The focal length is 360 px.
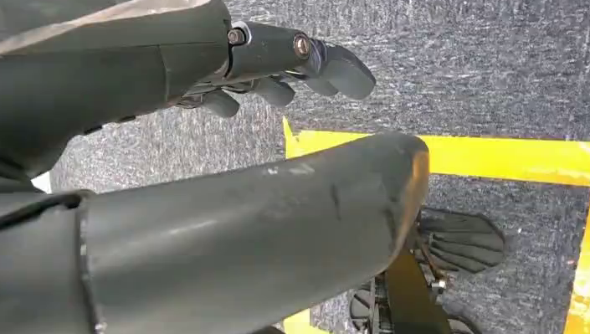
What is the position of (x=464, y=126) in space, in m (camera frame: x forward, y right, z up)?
(0.604, 0.272, 0.065)

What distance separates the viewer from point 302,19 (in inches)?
28.98

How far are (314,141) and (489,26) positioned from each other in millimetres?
351

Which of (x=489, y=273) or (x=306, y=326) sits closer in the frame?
(x=489, y=273)

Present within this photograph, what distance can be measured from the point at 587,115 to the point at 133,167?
107.8 cm

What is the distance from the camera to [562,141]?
0.539m

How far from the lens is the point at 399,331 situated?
32.3 cm

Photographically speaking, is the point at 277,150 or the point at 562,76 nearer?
the point at 562,76

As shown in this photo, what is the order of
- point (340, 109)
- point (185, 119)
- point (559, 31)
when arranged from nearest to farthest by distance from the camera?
point (559, 31), point (340, 109), point (185, 119)

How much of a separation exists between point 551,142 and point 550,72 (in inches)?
3.93

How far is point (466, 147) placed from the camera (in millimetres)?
606

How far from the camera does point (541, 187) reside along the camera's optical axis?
1.831 ft

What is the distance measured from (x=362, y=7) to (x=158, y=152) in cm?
67.8

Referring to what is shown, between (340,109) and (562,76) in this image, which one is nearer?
(562,76)

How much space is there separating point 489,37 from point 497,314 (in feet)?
1.451

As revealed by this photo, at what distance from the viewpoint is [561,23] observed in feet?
1.724

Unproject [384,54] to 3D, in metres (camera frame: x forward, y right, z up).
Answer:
(0.658, 0.157, 0.198)

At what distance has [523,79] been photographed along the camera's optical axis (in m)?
0.555

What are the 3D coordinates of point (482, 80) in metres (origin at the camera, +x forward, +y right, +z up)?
(0.583, 0.290, 0.133)

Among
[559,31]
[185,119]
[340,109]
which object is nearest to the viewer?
[559,31]

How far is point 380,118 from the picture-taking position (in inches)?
26.60

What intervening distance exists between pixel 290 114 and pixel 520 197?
1.436ft

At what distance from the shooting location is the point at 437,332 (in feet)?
1.065
